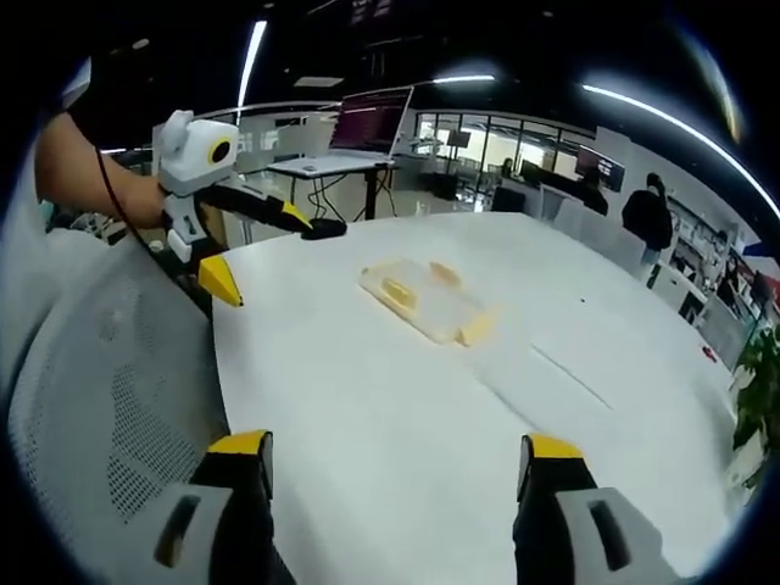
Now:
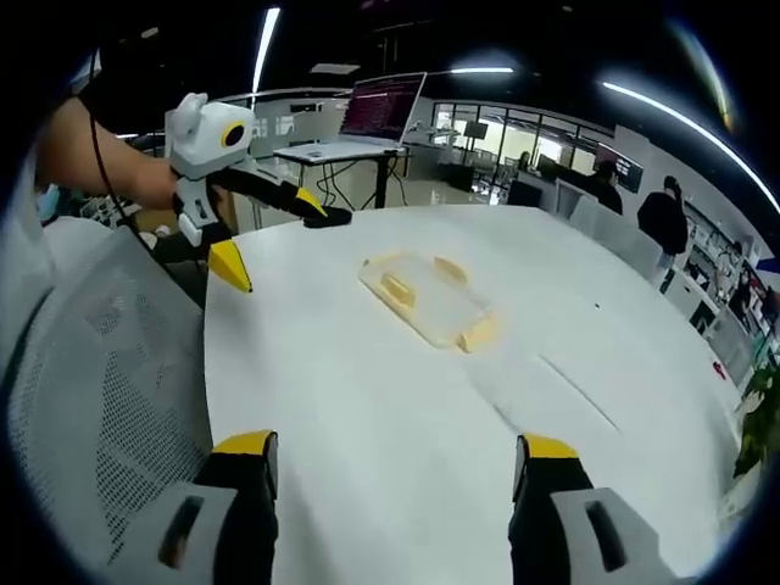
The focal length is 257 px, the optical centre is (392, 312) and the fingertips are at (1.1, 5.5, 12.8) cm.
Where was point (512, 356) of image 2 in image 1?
[507, 348]
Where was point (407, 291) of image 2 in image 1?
[408, 294]
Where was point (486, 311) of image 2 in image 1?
[482, 309]
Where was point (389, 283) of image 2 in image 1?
[390, 287]
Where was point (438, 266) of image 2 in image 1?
[434, 270]
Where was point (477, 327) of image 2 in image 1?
[474, 324]
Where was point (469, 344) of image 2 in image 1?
[467, 339]
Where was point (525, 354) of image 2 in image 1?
[520, 345]
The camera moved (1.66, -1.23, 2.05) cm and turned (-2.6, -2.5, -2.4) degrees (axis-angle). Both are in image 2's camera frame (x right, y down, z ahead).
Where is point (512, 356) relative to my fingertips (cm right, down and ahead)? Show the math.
Match in image 1: (507, 348)
Lens distortion: small
With the camera's turn undone = (507, 348) rotated by (2.6, 2.5, 2.4) degrees = (519, 342)
Disparity in y = 342 - 356 = -14 px
Pixels from centre = 342 - 312 = 30 px
Depth = (focal length * move down - pixels from centre * move ahead) / disparity = (257 * (-1.23) - 30 * 2.05) / (-14) = (-316.11 - 61.5) / (-14) = -377.61 / (-14) = 27.0 cm
Right of the camera ~ 13.9 cm
Down from the camera ~ 5.1 cm
Offset = (right, down, depth) - fingertips = (13.9, 5.1, 27.0) - (1.1, 5.5, 12.8) = (12.8, -0.4, 14.2) cm
Is that point where the fingertips would close? no
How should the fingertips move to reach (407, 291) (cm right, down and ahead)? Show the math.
Match in image 1: (408, 294)
Lens distortion: small
With the camera's turn undone = (408, 294) rotated by (2.6, 2.5, 2.4) degrees = (420, 283)
Disparity in x = 420 - 407 = 13 px
Pixels from centre = 420 - 392 = 28 px
Depth = (focal length * move right - pixels from centre * move ahead) / disparity = (257 * 1.66 - 28 * 2.05) / 13 = (426.62 - 57.4) / 13 = 369.22 / 13 = 28.4 cm
Right of the camera = (x - centre x) * depth / focal length = (407 - 392) * 28.4 / 257 = 1.7 cm
Down from the camera = (y - centre y) * depth / focal length = (291 - 312) * 28.4 / 257 = -2.3 cm
Offset = (right, down, depth) - fingertips = (1.7, -2.3, 28.4) - (1.1, 5.5, 12.8) = (0.6, -7.8, 15.6) cm
Is that point where the fingertips would close? no
